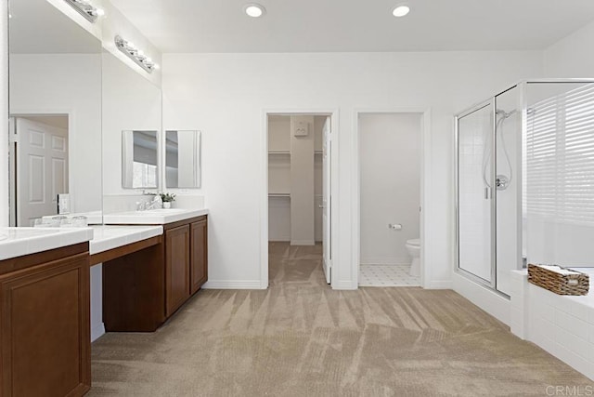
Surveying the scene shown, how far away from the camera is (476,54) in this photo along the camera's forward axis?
359 centimetres

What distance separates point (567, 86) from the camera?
105 inches

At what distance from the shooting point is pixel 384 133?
190 inches

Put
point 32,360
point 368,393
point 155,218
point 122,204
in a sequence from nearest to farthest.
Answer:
point 32,360 → point 368,393 → point 155,218 → point 122,204

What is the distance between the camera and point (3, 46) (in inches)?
67.6

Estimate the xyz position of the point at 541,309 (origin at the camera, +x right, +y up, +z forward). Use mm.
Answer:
(1601, -723, 2189)

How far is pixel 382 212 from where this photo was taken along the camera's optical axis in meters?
4.84

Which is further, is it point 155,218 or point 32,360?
point 155,218

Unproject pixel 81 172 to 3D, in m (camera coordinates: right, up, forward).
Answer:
(-1.37, 0.17, 2.12)

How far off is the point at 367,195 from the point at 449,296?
1.89 m

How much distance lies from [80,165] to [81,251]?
2.83 feet

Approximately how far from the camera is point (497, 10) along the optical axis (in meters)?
2.81

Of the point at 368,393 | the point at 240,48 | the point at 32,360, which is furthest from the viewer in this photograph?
the point at 240,48

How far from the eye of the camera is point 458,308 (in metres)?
2.97

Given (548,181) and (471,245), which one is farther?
(471,245)

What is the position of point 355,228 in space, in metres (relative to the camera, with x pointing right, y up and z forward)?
(0.64, -0.32, 3.61)

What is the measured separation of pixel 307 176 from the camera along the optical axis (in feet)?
21.3

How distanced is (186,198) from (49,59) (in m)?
1.90

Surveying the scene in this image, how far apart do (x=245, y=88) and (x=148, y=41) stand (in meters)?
1.02

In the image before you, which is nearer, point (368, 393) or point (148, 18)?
point (368, 393)

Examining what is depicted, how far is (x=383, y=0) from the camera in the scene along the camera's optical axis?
2.66 m

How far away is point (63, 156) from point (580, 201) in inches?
148

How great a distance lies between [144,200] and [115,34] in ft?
4.81
